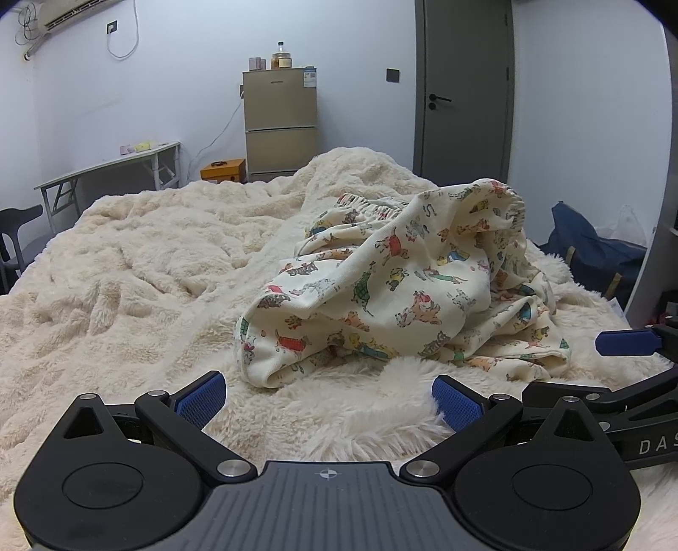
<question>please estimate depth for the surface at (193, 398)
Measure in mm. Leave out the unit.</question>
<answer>108</answer>
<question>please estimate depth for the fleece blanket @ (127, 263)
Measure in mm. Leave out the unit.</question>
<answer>542</answer>
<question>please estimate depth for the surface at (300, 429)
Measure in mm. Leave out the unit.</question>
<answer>141</answer>
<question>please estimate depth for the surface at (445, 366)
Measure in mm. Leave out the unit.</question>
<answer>185</answer>
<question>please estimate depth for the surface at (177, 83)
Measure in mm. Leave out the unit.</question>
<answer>1573</answer>
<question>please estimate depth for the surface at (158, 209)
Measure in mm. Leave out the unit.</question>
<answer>860</answer>
